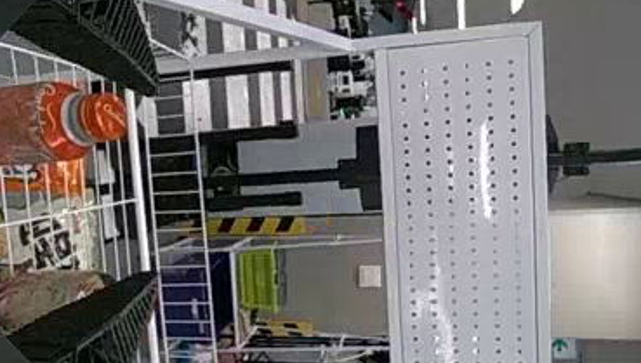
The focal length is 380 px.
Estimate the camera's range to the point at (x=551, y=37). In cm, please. 309 centimeters
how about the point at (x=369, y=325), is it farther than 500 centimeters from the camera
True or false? False
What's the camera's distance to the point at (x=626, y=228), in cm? 192 centimeters
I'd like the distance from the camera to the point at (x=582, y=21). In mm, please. 2739 millimeters
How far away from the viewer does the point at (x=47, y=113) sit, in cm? 27 centimeters
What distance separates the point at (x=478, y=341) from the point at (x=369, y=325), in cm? 176 centimeters
